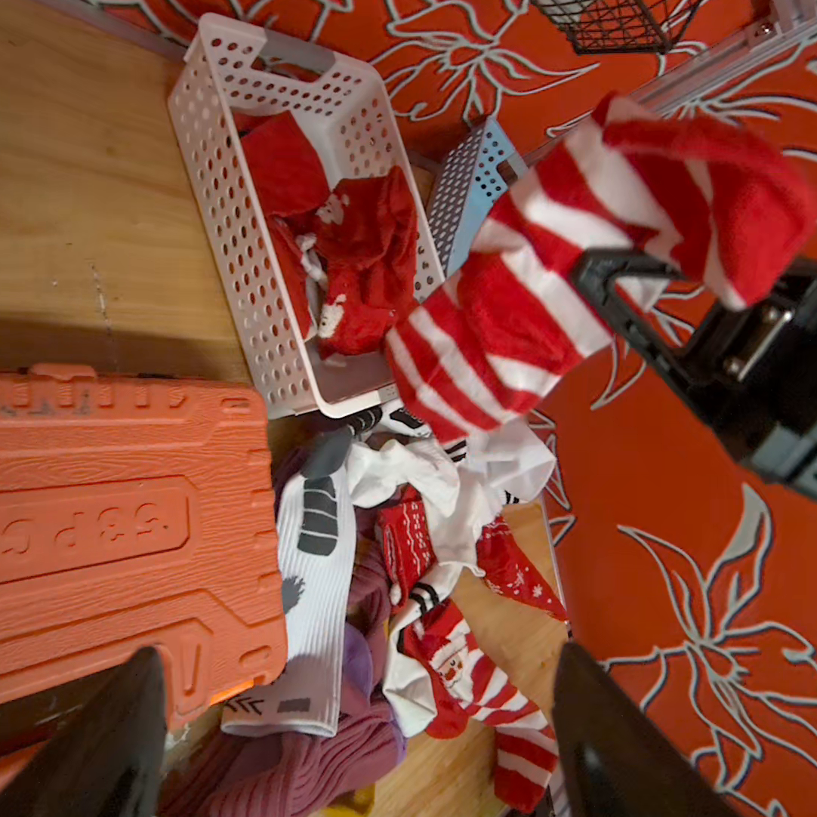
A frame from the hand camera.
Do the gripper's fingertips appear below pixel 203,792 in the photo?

no

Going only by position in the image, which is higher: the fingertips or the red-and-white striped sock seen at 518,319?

the red-and-white striped sock seen at 518,319

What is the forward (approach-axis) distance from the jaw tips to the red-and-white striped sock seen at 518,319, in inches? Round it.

6 inches

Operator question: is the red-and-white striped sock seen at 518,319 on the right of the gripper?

yes

